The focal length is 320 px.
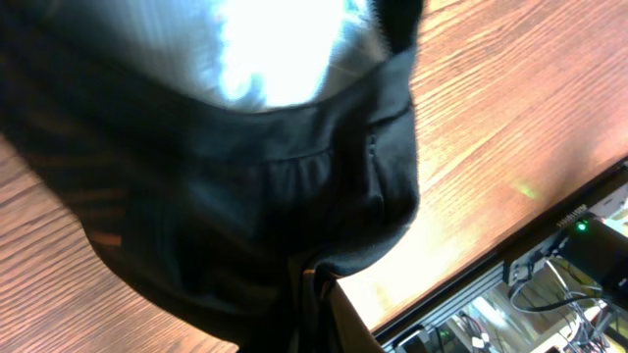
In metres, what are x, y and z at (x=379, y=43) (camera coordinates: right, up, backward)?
(0.036, 0.074, -0.176)

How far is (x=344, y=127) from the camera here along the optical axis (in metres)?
0.200

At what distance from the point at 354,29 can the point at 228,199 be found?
118 millimetres

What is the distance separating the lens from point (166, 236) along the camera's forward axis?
17.8 centimetres

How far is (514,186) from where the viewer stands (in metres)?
0.338

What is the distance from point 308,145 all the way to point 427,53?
3.63 inches

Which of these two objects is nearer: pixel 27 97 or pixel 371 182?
pixel 27 97

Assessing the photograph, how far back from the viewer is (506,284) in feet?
1.379

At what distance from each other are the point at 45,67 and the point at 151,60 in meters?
0.038

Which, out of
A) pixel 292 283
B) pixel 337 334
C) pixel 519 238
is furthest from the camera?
pixel 519 238

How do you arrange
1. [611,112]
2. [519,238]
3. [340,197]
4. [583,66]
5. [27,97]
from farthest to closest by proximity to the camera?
1. [519,238]
2. [611,112]
3. [583,66]
4. [340,197]
5. [27,97]

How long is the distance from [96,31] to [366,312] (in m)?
0.344

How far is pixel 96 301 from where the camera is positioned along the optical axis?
0.195 m

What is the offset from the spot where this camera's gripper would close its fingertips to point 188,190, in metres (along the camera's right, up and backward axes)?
(-0.068, 0.026, -0.079)

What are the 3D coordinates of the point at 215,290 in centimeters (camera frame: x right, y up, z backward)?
(-6.2, -7.1, -19.9)

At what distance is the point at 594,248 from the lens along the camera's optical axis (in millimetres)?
361

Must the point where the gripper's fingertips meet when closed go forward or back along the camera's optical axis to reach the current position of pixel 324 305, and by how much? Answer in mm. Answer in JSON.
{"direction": "back", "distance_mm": 20}

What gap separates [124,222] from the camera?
0.553ft

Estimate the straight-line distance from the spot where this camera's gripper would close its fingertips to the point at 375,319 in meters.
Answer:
0.322

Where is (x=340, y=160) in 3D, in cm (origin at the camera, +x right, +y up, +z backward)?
(1.7, 1.1, -21.1)

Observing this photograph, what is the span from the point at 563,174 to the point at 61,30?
46.6 centimetres

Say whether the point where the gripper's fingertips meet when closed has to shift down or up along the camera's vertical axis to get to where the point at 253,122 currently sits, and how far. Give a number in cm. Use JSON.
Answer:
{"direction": "up", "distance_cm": 6.4}

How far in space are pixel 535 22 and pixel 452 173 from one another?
12.4cm

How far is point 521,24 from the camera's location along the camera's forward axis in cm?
21.3

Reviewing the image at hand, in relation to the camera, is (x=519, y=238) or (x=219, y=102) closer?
(x=219, y=102)

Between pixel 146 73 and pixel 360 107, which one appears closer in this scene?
pixel 146 73

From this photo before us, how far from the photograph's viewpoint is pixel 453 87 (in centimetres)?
22.0
